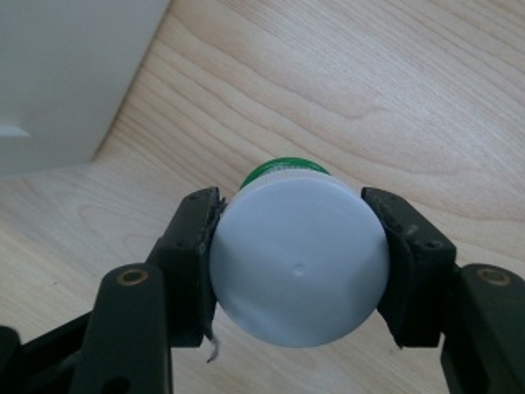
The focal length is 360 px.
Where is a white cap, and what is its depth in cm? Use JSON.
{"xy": [299, 261], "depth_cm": 8.1}
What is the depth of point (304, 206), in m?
0.08
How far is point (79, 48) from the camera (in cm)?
12.7
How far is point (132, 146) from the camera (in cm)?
18.5
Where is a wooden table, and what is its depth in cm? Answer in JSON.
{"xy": [440, 91], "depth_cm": 16.6}
